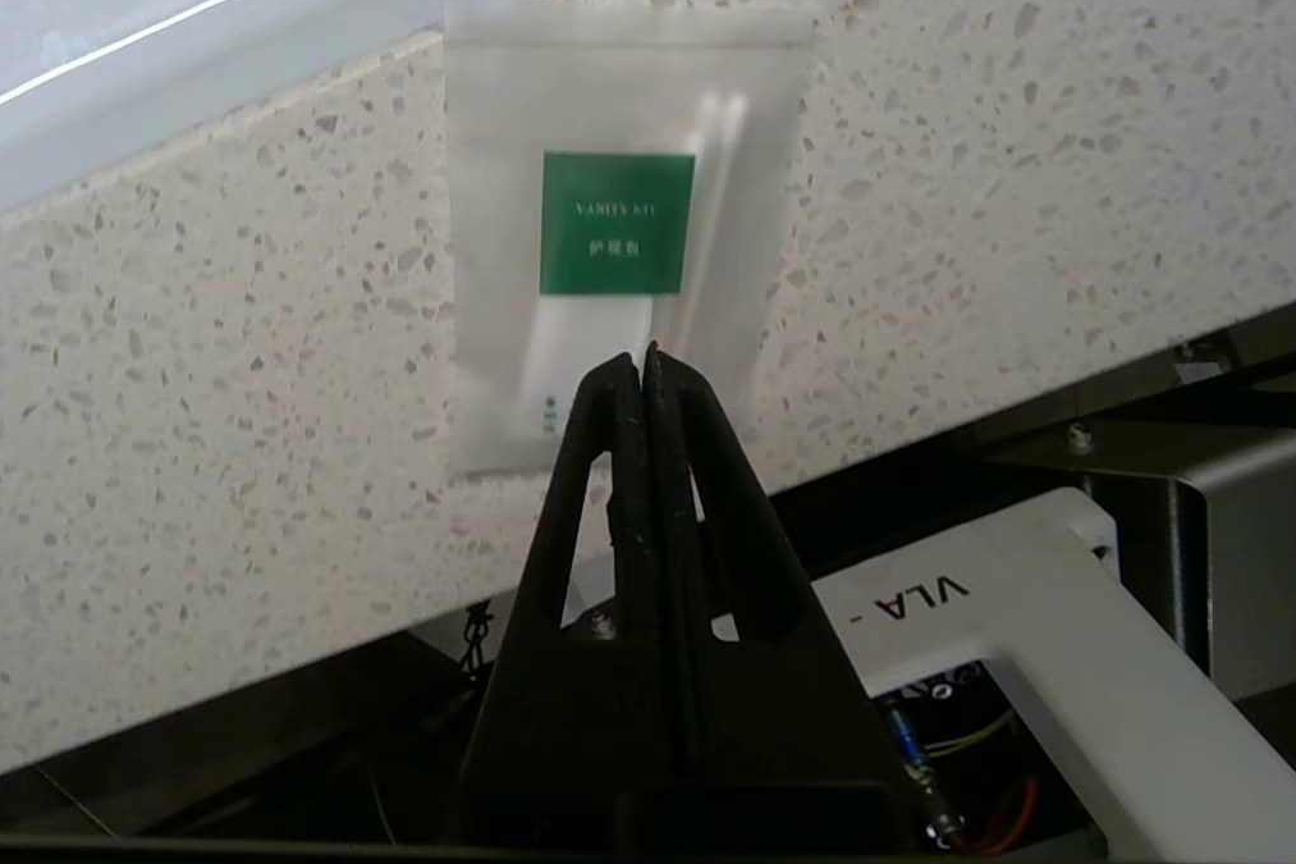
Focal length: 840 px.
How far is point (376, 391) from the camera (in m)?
0.184
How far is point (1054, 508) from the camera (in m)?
0.325
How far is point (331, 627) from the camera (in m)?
0.216
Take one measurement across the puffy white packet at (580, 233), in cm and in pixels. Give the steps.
Physical span ≈ 6.8 cm
Edges: (453, 236), (783, 230)
Apparent span = √((783 − 453)² + (236 − 230)²) = 330 px
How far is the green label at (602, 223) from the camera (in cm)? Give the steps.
Physical span ≈ 2.9 cm
Edges: (542, 223), (688, 224)
Apparent span = √((688 − 542)² + (224 − 223)²) = 146 px
Depth = focal length × physical span / apparent span = 840 × 2.9 / 146 = 16.7 cm
